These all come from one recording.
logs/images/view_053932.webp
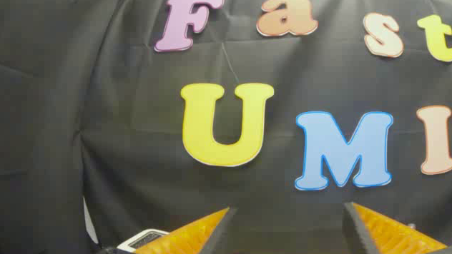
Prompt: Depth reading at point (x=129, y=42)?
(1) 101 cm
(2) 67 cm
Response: 1

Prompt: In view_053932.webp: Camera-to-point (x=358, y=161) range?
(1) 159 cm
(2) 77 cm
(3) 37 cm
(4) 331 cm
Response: 2

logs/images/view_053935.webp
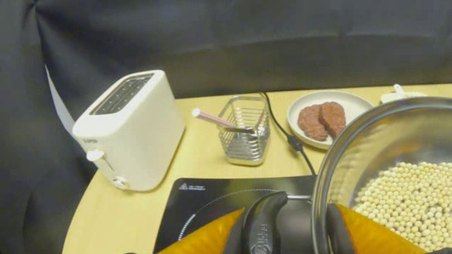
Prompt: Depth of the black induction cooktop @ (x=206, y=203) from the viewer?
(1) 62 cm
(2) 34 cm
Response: 2

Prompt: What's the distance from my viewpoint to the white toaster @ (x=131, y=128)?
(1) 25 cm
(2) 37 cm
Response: 2

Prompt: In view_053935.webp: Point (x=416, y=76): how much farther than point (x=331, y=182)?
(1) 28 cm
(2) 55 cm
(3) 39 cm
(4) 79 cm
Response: 3

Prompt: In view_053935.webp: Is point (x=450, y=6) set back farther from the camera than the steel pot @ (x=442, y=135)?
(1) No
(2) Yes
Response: 2

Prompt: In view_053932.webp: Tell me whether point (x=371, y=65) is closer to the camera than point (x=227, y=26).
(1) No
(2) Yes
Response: 2

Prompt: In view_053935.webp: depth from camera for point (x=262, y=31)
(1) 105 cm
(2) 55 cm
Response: 2

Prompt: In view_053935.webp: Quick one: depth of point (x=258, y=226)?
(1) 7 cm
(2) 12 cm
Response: 2

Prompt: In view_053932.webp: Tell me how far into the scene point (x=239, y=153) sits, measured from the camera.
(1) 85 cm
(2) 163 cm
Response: 1

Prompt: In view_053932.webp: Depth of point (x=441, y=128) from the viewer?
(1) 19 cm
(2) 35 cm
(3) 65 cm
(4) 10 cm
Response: 3

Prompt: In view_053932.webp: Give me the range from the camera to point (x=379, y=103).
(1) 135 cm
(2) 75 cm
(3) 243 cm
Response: 2

